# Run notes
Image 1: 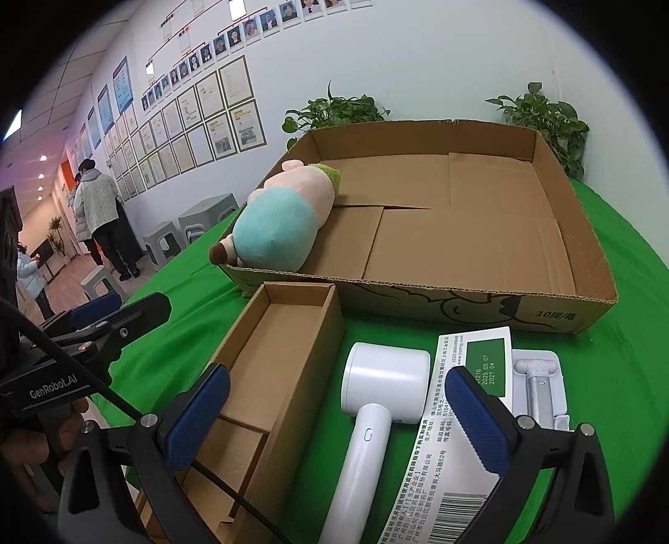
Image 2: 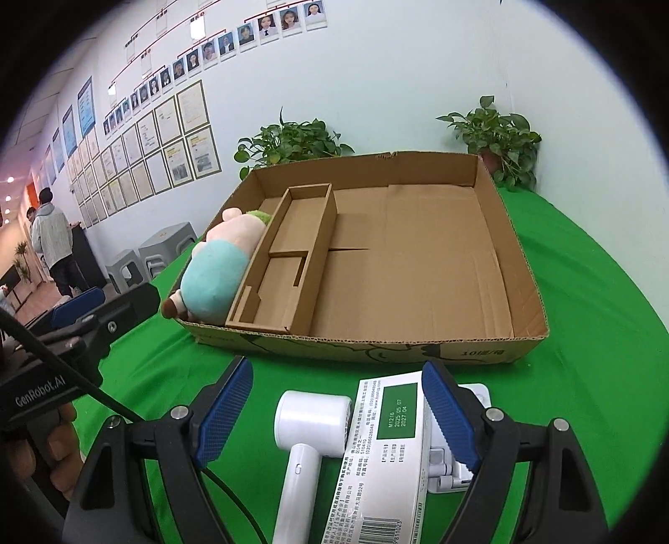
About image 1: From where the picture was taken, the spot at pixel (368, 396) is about 0.155 metres away.
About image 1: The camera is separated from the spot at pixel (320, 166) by 0.339 metres.
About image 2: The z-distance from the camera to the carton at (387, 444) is 0.159 metres.
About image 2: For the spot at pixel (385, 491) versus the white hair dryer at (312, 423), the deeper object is the white hair dryer at (312, 423).
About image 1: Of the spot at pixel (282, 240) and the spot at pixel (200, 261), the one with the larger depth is the spot at pixel (200, 261).
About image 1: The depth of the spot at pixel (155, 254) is 1.868 metres.
